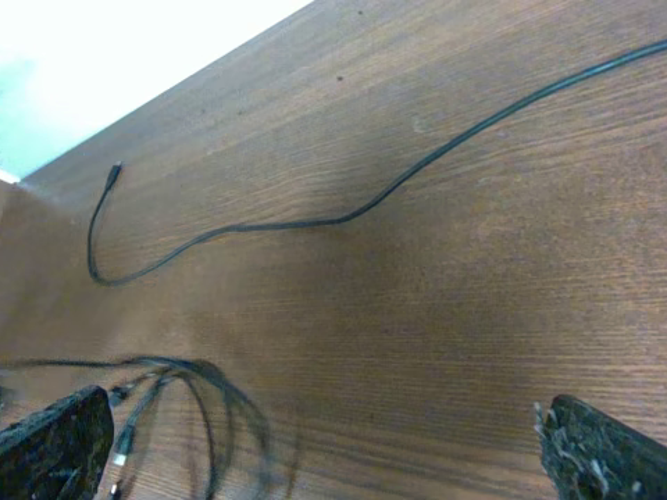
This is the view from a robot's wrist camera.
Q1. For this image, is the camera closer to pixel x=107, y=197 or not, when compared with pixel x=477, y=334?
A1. No.

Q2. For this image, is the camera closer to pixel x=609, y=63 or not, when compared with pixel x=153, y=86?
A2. Yes.

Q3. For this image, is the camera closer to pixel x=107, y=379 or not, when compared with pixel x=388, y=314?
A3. No.

